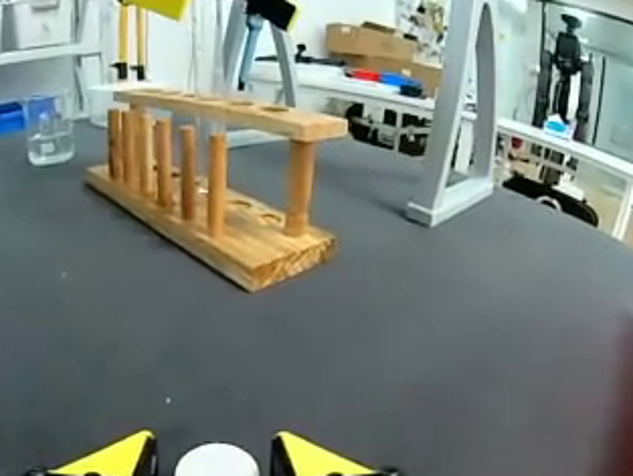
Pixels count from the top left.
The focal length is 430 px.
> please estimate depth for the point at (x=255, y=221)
26.9 centimetres
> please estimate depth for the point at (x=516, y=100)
519.7 centimetres
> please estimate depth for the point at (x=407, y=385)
16.3 centimetres
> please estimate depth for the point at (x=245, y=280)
21.8 centimetres
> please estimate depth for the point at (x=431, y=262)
27.5 centimetres
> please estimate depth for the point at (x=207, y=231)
24.8 centimetres
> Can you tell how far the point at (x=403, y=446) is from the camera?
13.3 centimetres
